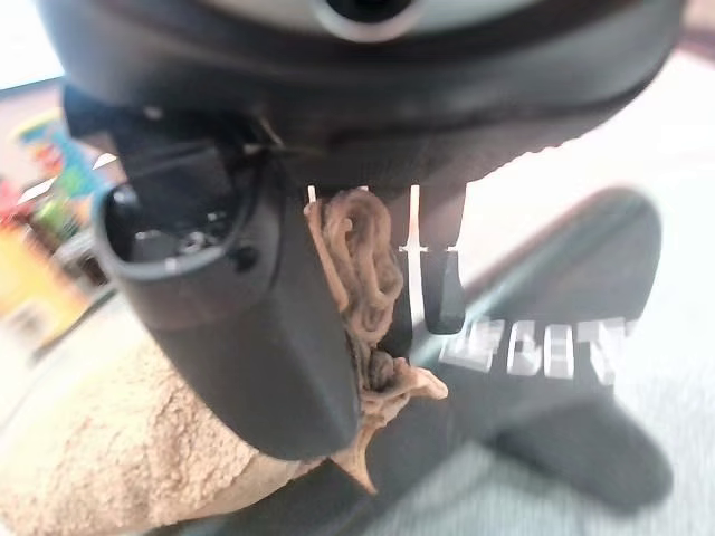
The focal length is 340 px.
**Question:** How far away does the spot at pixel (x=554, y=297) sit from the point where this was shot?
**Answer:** 16.7 centimeters

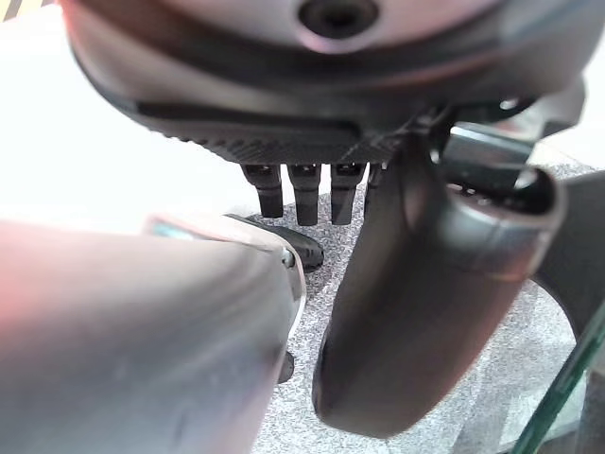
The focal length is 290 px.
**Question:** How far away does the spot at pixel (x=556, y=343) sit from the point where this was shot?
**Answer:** 62.6 centimeters

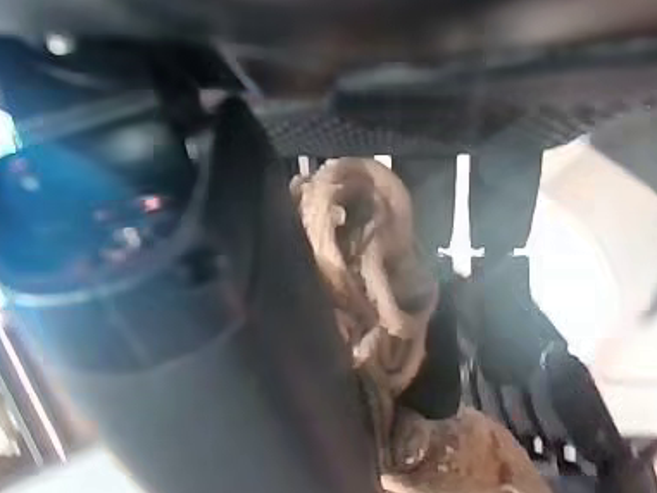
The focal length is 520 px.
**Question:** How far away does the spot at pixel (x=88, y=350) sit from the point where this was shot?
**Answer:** 6.4 centimeters

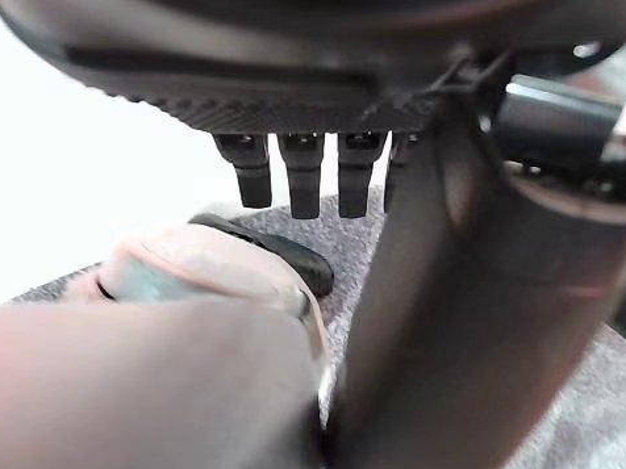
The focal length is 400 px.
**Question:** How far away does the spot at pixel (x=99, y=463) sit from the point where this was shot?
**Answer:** 6.0 centimeters

